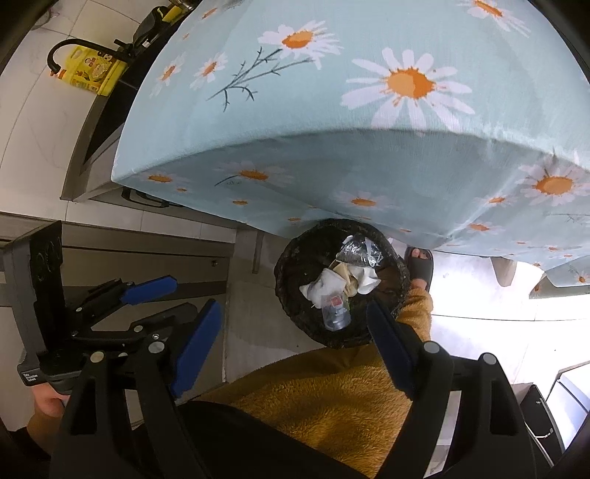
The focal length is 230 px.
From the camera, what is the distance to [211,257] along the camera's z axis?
1058 millimetres

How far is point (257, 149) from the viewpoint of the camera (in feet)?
0.369

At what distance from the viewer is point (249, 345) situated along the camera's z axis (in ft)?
3.700

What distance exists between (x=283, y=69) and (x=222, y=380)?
153.1 cm

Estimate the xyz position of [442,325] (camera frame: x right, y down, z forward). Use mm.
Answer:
(617, 333, 736)

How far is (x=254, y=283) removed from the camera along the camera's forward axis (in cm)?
112.2

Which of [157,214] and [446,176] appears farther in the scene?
[157,214]

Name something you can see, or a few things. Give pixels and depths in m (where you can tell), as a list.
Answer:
- light blue daisy cloth (369, 147): 0.091 m
- black bag (295, 299): 0.467 m
- silver foil wrapper (356, 251): 0.438 m
- clear plastic bottle (334, 313)
- dark sandal (419, 267): 0.730 m
- yellow jug (92, 70)

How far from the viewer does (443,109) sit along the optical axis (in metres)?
0.060

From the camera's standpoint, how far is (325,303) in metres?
0.464

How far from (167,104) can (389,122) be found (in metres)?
0.182

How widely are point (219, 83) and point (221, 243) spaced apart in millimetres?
1036

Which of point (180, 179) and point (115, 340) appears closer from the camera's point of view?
point (115, 340)

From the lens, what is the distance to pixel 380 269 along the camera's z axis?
439 mm

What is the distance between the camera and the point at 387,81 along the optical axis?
0.231 feet

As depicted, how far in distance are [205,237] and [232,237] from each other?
0.619ft

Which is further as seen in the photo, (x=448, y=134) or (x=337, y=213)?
(x=337, y=213)

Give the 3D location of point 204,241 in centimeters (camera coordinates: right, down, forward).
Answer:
(-41.0, -1.6, 100.4)
